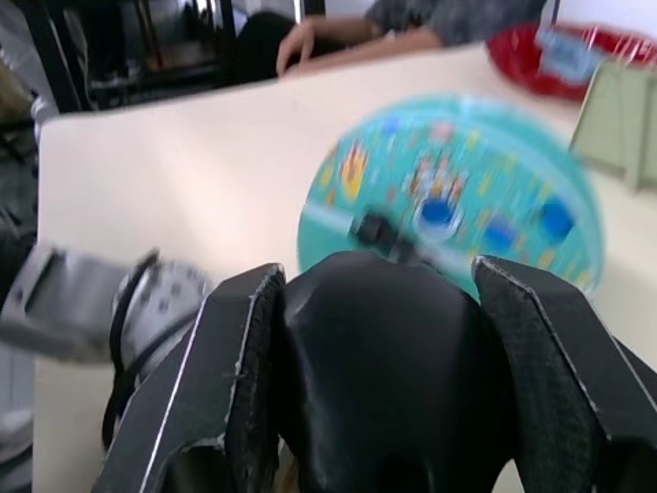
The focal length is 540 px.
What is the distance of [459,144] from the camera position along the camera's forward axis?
259mm

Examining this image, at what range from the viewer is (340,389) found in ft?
0.232

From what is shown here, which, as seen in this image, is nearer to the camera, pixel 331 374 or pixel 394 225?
pixel 331 374

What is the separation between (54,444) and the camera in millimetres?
302

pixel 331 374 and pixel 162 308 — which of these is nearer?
pixel 331 374

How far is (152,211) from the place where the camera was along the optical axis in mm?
494

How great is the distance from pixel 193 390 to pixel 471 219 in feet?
0.667

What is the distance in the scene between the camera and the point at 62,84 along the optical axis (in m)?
1.399

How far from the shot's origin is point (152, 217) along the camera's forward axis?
48.6 centimetres

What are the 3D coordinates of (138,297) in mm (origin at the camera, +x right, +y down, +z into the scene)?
(-105, 28, 292)

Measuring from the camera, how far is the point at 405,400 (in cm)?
7.0

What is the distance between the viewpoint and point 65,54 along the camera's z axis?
136.7 cm

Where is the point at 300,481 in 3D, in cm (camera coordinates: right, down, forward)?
(-0.4, 3.1, 7.0)

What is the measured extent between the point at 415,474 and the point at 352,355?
1.7 cm

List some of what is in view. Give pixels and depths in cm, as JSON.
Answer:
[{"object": "black handle", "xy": [389, 393], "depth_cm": 7.1}]

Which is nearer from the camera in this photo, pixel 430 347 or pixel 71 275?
pixel 430 347
